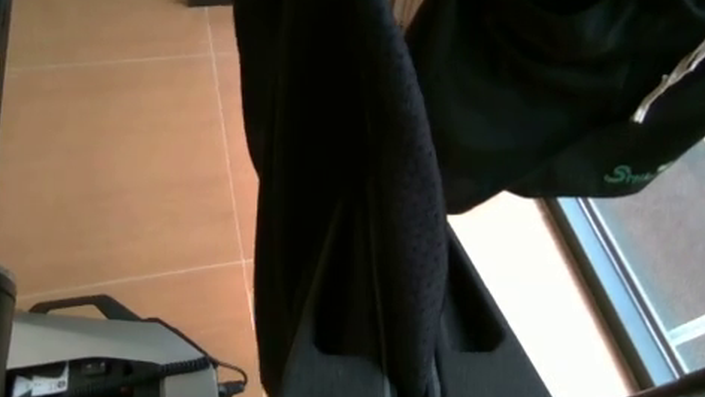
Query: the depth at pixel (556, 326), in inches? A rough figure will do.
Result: Approximately 53 inches.
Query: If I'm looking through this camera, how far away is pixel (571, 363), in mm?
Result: I'd estimate 1294 millimeters.
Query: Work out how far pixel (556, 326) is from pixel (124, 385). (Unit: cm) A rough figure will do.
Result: Around 111 centimeters.
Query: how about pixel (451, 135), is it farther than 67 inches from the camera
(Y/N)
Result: N
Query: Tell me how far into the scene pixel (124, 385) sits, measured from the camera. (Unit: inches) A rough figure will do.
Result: It's 35 inches away.
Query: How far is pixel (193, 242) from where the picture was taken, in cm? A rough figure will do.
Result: That's 134 centimeters.
